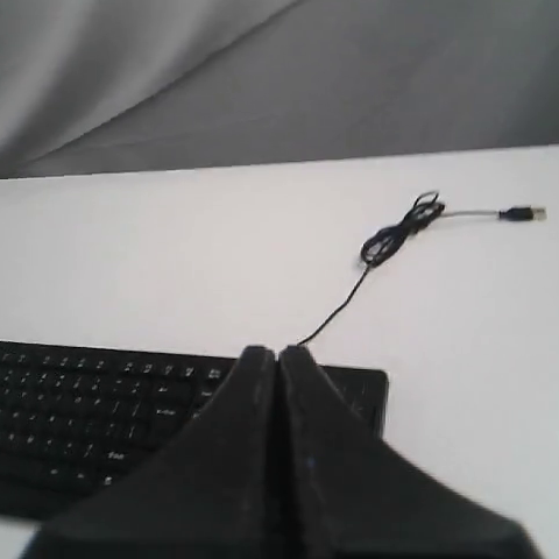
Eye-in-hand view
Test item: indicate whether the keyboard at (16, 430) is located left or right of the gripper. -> left
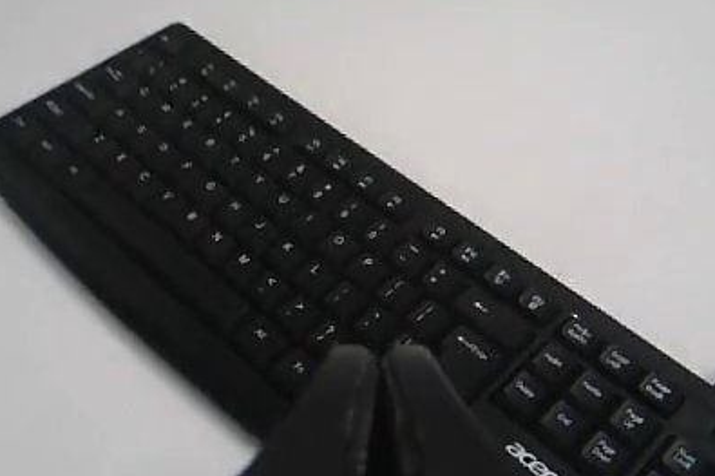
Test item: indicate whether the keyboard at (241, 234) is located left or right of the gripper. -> left
